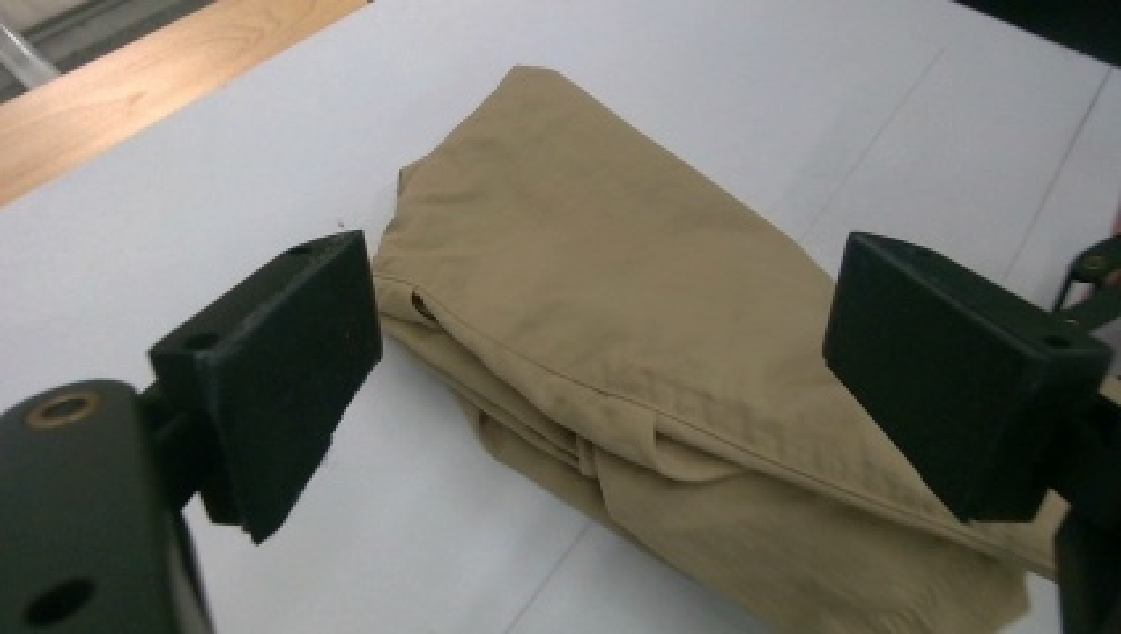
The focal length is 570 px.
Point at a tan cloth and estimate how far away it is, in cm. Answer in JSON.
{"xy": [609, 305], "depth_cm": 20.7}
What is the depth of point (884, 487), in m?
0.167
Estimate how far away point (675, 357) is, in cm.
19.1
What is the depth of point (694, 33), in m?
0.371
